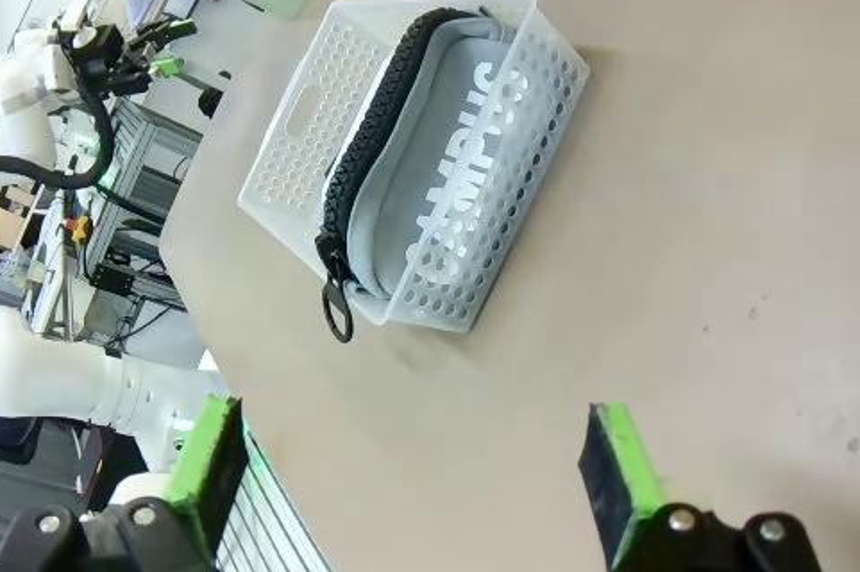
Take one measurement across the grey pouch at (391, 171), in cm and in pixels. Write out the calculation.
Real size ≈ 21.6 cm
Edges: (325, 313), (466, 12)
Size in the image = √((466 − 325)² + (313 − 12)²) = 332 px
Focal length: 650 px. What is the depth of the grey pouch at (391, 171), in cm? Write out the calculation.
Depth = focal length × real size / size in the image = 650 × 21.6 / 332 = 42.3 cm
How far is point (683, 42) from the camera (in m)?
0.346
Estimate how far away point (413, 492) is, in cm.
39.5
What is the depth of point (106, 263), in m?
2.209
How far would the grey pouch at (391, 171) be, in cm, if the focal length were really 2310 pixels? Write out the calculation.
Depth = focal length × real size / size in the image = 2310 × 21.6 / 332 = 150.3 cm
